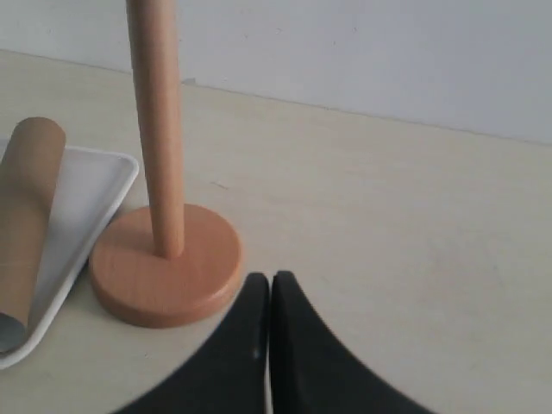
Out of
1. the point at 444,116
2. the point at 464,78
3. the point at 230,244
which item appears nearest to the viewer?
the point at 230,244

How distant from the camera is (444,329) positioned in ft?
1.150

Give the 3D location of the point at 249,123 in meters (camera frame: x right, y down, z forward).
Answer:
(-0.035, -0.092, 0.594)

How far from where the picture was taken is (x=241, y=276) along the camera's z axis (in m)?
0.373

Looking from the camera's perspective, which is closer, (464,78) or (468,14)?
(468,14)

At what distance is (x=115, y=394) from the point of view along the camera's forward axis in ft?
0.927

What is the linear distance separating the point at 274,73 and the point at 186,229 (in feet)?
1.109

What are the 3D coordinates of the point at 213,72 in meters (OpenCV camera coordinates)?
(-0.094, -0.181, 0.655)

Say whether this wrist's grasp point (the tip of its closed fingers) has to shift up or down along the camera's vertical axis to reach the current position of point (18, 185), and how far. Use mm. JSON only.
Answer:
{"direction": "up", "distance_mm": 35}

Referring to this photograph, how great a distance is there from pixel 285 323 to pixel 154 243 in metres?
0.286

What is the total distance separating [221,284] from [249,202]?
0.130m

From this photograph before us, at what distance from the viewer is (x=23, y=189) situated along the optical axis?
36.7 centimetres

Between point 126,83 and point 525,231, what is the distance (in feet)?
1.871

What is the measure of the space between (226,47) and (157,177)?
38.5 centimetres

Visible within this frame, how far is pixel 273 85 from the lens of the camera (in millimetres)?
650

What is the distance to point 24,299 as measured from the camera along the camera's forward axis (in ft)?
0.988

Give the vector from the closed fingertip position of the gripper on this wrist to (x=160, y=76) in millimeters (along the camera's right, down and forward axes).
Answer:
(-66, -98, 128)

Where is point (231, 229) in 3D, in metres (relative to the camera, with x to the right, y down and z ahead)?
(-0.040, 0.037, 0.393)

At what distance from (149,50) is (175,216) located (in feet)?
0.448

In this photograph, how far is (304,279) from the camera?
37.8 centimetres

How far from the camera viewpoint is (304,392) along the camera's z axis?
0.064 m

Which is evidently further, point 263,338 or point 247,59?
point 247,59

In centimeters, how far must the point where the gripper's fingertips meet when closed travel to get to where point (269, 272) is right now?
26.3

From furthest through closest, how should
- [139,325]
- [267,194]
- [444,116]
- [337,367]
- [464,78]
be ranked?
[444,116]
[464,78]
[267,194]
[139,325]
[337,367]

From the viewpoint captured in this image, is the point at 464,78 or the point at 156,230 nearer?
the point at 156,230

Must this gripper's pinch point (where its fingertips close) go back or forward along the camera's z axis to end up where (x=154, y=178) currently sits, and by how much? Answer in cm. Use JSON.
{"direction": "forward", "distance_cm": 18.0}

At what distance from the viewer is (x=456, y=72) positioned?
0.586 meters
